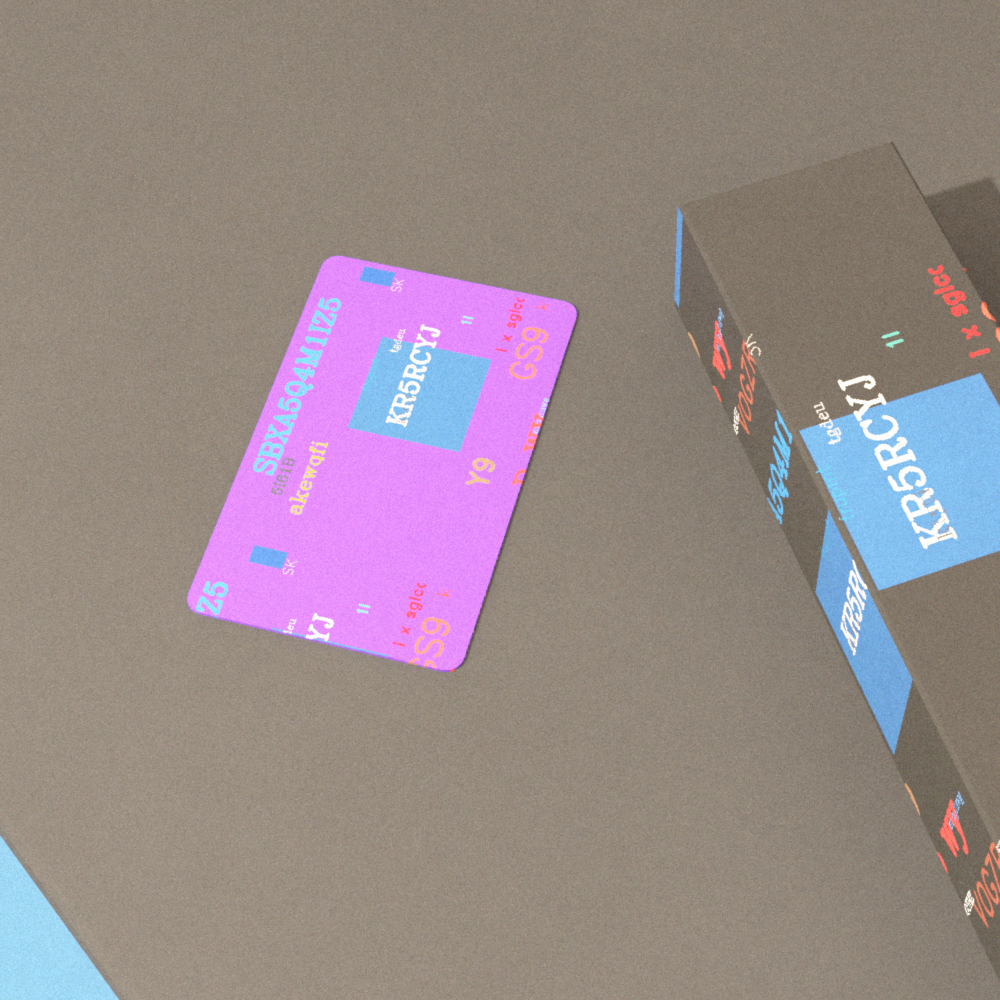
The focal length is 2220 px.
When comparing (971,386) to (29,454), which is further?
(29,454)

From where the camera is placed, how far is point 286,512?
1.396ft

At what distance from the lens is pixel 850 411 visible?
0.39 meters

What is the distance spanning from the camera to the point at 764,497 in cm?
42.3

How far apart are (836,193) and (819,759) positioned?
10.7 centimetres

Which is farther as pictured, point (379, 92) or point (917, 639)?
point (379, 92)

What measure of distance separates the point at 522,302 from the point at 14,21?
14.0 cm

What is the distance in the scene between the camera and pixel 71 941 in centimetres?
106.1

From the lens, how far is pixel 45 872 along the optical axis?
39.0 cm

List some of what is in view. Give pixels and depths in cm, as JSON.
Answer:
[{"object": "card", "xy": [386, 463], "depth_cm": 43.0}]

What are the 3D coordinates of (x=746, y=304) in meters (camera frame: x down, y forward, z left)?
(-0.036, 0.406, -0.045)

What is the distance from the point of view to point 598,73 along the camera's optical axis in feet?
1.58

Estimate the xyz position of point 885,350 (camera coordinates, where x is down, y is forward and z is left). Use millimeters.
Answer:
(-27, 400, -69)

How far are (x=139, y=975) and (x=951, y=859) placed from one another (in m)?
0.14

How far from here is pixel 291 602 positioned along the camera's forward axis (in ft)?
1.36

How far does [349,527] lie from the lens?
0.42 metres

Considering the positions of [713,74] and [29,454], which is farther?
[713,74]

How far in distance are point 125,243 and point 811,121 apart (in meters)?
0.15
